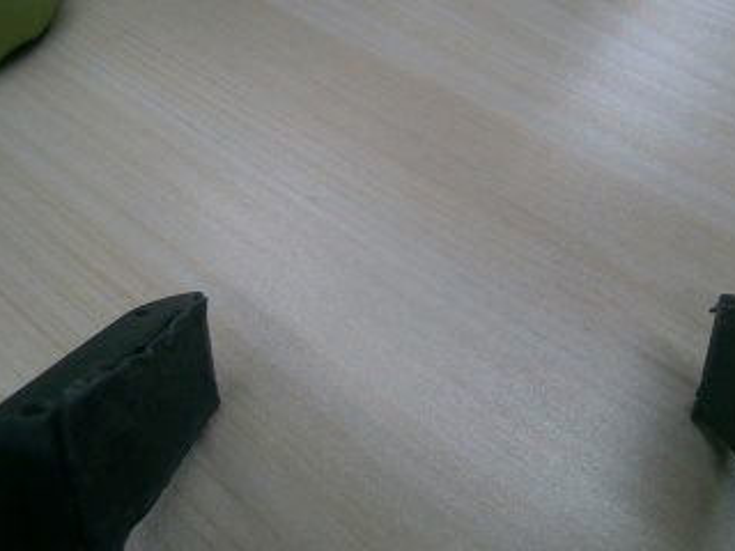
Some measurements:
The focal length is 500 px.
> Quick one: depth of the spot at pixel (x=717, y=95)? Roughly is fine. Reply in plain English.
The range from the camera to the spot at pixel (x=717, y=95) is 13 centimeters.
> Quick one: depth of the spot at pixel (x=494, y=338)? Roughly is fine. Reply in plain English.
The range from the camera to the spot at pixel (x=494, y=338) is 10 centimeters.
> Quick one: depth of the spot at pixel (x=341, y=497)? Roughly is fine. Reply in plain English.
The range from the camera to the spot at pixel (x=341, y=497) is 9 centimeters.
